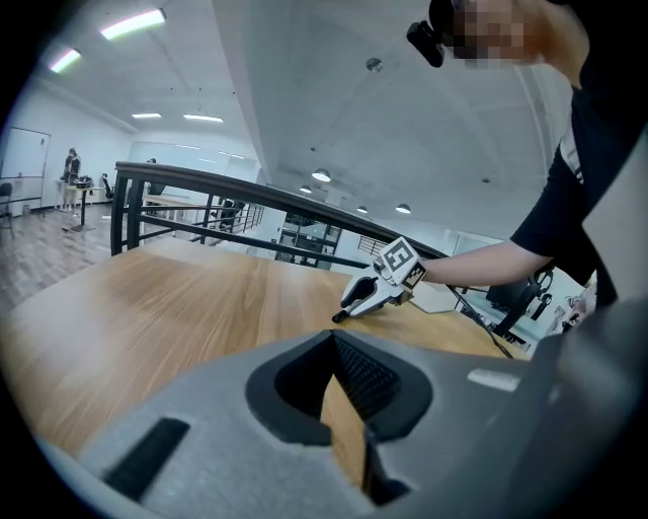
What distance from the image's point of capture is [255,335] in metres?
0.197

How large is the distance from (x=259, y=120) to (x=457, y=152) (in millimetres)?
4137

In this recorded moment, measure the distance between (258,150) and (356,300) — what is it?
3836 millimetres

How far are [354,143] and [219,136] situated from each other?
12.943 feet

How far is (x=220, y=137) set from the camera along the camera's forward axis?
125.79 inches

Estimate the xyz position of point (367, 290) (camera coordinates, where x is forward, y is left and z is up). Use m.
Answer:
(0.360, -0.089, -0.083)

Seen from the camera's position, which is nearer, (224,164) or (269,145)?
(269,145)

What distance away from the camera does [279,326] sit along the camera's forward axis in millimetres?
233

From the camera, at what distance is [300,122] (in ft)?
10.003

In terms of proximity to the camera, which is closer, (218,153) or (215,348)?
(215,348)

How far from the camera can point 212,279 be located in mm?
288

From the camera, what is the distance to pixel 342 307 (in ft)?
1.125

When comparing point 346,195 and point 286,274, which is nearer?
point 286,274

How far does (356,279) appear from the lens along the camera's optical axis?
36.0 centimetres

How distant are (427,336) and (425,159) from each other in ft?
15.499

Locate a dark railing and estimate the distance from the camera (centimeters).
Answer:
(203,181), 47.6 centimeters

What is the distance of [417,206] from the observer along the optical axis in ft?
17.096

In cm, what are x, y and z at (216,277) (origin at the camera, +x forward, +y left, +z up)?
(30.2, 26.2, -4.8)
